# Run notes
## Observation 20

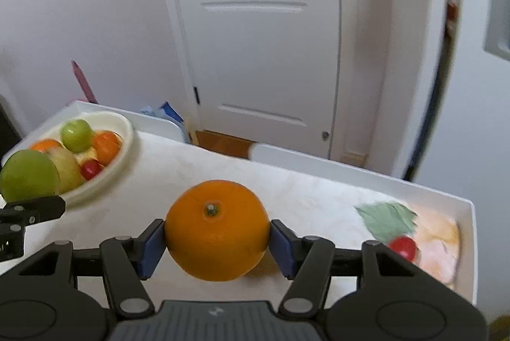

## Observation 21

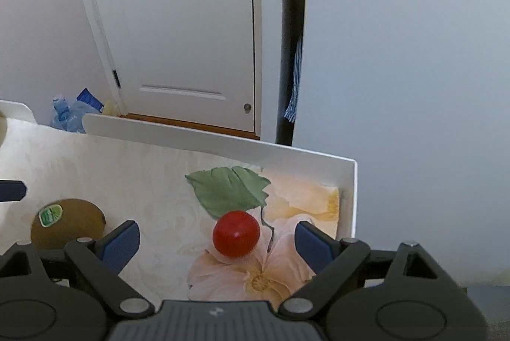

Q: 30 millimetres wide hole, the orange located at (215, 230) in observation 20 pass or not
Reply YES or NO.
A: NO
